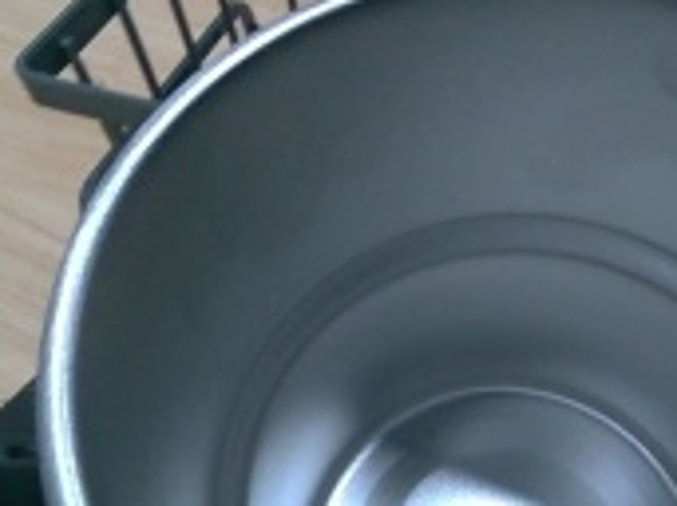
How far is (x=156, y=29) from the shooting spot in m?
0.379

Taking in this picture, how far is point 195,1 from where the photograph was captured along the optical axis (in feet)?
1.273

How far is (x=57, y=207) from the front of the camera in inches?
12.64

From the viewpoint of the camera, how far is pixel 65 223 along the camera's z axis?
0.316 metres

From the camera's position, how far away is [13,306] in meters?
0.296

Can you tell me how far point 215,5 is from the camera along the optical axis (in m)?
0.386

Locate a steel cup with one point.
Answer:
[572,385]
